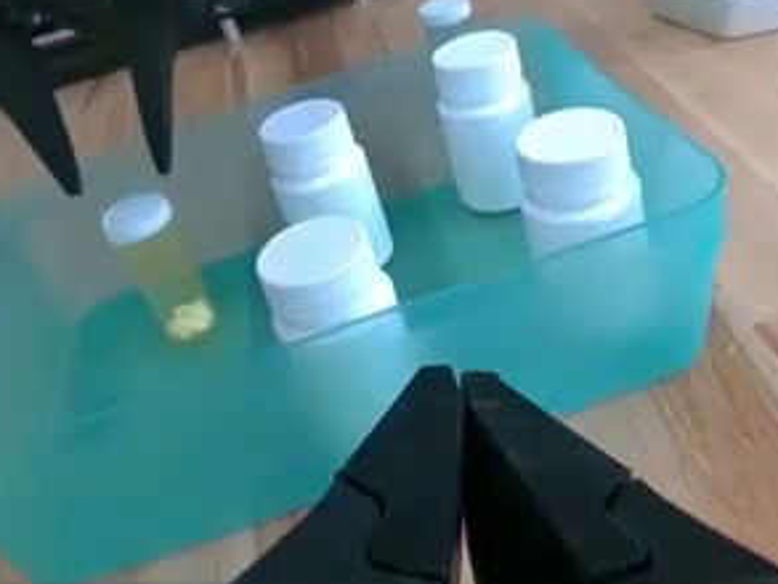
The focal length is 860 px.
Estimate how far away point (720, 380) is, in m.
0.28
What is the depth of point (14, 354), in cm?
33.6
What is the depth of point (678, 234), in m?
0.25
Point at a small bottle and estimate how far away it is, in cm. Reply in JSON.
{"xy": [139, 224], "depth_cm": 33.8}
